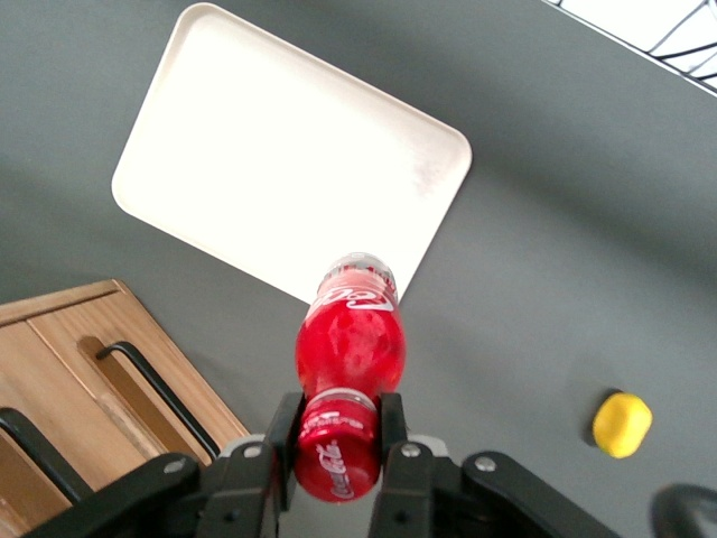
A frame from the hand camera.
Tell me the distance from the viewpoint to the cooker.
I'd need a view that shows the cooker, and this one doesn't.
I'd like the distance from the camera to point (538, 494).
Approximately 9.0 centimeters.
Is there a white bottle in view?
no
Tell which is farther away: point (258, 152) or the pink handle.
I don't see the pink handle anywhere in the frame.
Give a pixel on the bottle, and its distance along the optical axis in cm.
(347, 343), 15.7 centimeters
